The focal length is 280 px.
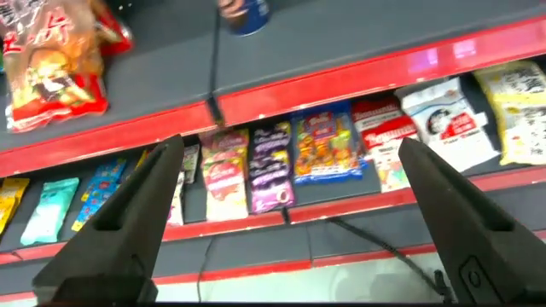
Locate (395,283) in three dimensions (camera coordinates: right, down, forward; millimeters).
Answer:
(419, 422, 949)

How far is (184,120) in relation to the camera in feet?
1.198

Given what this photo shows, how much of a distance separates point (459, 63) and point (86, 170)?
1.039 meters

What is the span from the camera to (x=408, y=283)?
941 millimetres

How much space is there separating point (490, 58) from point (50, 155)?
1.905ft

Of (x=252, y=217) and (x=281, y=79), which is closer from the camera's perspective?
(x=281, y=79)

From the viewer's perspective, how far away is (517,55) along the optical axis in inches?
11.67

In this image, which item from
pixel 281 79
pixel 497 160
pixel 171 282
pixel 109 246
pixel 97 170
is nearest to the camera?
pixel 109 246

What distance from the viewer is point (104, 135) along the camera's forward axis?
0.384 metres

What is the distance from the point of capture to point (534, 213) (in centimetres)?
87.2

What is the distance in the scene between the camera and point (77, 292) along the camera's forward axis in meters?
0.062

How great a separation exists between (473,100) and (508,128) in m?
0.110

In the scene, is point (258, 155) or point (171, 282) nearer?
point (258, 155)

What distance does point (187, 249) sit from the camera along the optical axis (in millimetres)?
1098

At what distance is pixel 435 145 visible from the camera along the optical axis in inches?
24.50

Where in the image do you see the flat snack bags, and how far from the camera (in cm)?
[273, 162], 72.9 cm

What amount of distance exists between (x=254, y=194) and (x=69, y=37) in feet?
1.552

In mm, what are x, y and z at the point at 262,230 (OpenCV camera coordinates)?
(-40, 269, 1061)
